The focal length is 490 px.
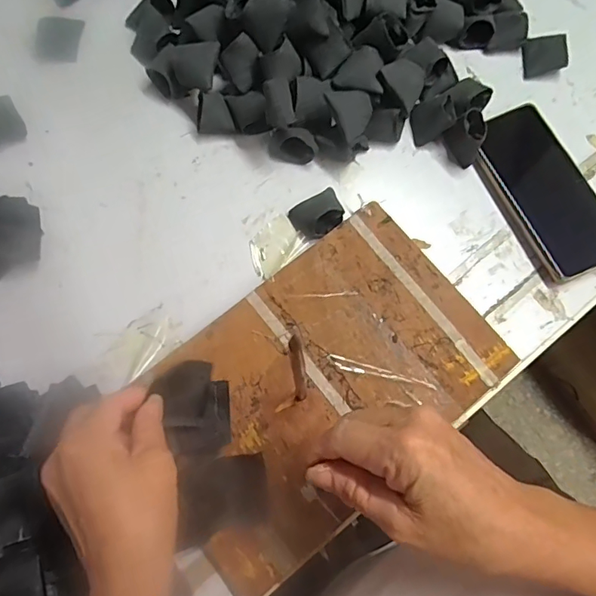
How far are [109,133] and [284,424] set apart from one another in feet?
0.995

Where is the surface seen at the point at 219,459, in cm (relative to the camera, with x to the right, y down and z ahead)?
(-5.8, 11.9, 35.8)

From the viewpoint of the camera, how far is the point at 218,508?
35.0cm

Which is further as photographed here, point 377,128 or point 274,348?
point 377,128

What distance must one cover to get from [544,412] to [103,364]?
106.2 centimetres

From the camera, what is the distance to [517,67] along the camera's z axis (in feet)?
1.541

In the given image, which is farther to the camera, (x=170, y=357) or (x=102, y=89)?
(x=102, y=89)

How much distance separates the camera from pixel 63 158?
437 millimetres

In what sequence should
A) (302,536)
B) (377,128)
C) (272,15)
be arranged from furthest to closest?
1. (377,128)
2. (272,15)
3. (302,536)

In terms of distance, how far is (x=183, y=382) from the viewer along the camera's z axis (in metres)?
0.357

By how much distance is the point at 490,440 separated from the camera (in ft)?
1.522

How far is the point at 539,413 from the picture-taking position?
113.0 cm

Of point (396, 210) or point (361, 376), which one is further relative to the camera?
point (396, 210)

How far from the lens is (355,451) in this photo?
24.2cm

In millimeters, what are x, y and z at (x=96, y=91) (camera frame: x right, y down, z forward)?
(-187, -192, 453)

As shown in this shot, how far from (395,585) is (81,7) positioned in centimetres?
57.2

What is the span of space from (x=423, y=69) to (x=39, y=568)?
489 mm

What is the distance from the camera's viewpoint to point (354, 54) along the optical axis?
0.421 metres

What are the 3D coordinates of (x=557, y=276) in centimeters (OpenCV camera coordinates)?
(21.7, -1.8, 40.8)

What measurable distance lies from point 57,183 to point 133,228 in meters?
0.081

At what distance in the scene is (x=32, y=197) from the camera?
423 mm

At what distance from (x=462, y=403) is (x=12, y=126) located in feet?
1.509

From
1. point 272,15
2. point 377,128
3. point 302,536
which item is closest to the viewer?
point 302,536
